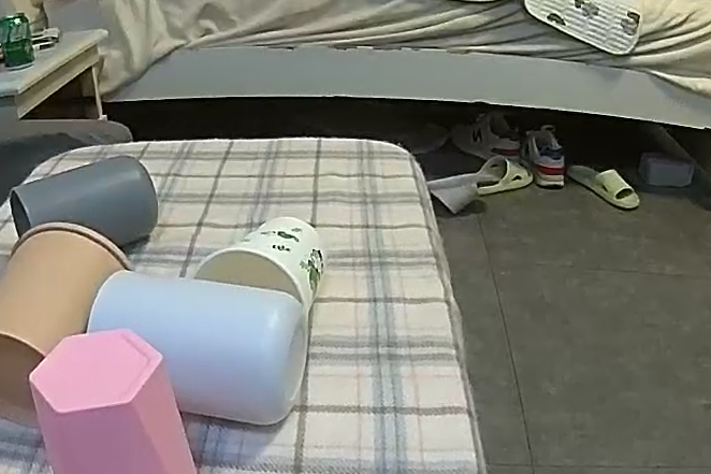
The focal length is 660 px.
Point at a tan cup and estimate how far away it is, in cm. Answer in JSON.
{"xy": [43, 297], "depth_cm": 33.6}
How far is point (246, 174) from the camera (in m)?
0.621
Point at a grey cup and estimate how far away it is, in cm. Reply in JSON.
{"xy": [109, 195], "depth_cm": 48.1}
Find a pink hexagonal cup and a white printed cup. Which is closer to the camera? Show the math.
Pink hexagonal cup: at (114, 437), depth ≈ 24.1 cm
White printed cup: at (281, 258), depth ≈ 36.8 cm
Comparison: 24.1 < 36.8
Closer: pink hexagonal cup
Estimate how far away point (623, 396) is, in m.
1.057
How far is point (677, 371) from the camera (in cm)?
109.2
